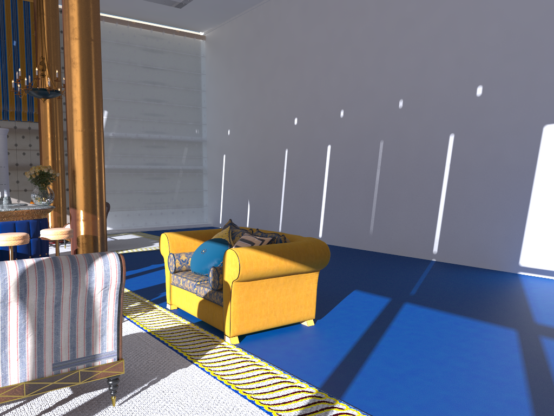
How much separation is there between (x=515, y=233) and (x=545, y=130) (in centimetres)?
152

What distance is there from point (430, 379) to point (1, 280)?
275 centimetres

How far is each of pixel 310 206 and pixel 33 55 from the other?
7.76m

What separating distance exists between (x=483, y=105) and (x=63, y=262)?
6.71m

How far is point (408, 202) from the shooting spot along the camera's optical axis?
28.4 feet

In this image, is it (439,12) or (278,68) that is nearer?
(439,12)

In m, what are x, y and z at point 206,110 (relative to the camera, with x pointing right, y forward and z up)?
(-2.47, 14.64, 3.12)

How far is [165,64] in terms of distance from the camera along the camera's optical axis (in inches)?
543

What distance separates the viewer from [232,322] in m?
4.10

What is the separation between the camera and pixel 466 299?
5.59 m

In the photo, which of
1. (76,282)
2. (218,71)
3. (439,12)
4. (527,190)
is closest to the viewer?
(76,282)

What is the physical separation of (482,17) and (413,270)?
158 inches

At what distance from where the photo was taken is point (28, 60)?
1171 centimetres

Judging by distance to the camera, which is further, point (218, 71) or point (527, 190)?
point (218, 71)

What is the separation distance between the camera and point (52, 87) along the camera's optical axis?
416 inches

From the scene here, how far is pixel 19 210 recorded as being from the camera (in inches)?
241

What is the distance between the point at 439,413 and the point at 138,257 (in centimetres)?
706

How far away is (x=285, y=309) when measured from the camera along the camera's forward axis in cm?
441

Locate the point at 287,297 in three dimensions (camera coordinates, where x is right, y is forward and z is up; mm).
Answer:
(-3, 4401, -774)

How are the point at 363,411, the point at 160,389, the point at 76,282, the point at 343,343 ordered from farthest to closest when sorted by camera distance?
the point at 343,343 → the point at 160,389 → the point at 363,411 → the point at 76,282

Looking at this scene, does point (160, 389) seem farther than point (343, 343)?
No

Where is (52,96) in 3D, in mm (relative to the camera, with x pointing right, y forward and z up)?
(-4496, 9195, 2238)

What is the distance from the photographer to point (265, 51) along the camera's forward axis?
39.4ft
